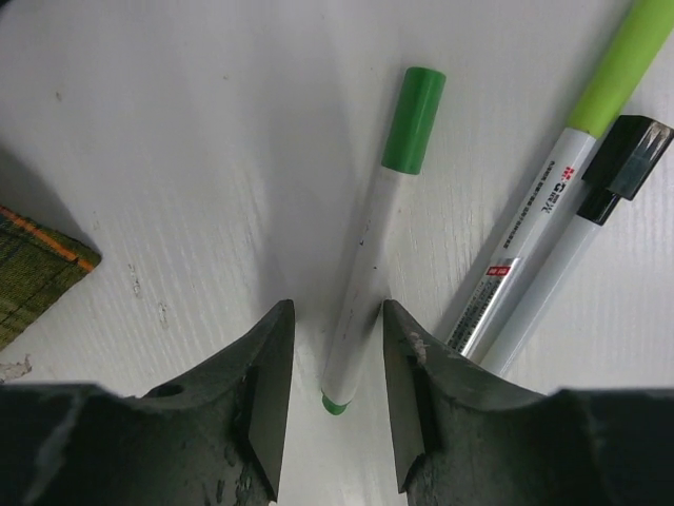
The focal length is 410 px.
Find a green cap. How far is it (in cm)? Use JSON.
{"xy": [424, 83], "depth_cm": 11.8}
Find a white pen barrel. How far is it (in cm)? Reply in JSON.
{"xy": [528, 315], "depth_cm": 14.4}
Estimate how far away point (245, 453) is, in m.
0.07
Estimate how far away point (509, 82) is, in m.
0.12
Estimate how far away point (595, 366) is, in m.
0.15
